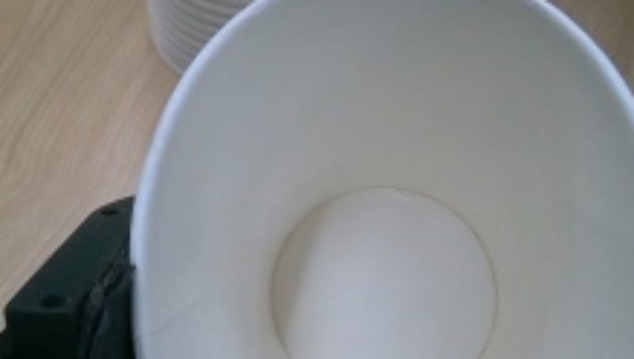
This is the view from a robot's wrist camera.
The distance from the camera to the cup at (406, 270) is 12.8 centimeters.
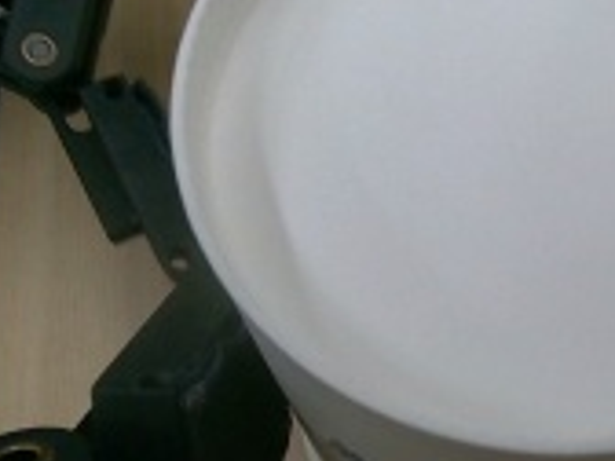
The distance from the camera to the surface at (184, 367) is 7.3 centimeters.
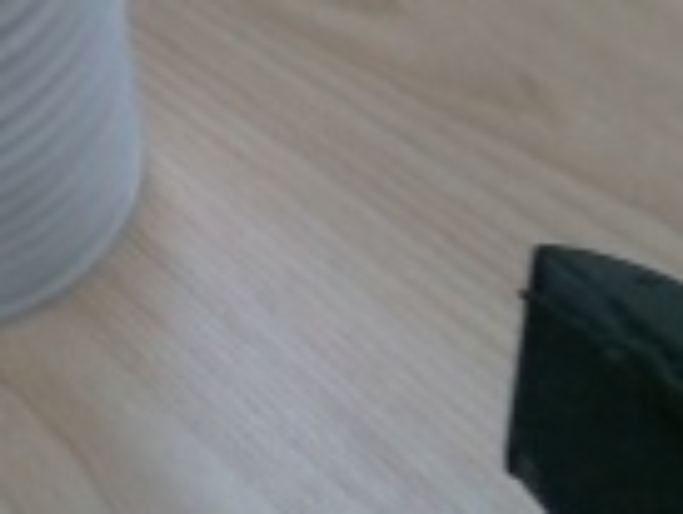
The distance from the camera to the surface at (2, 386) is 18.2 centimeters.
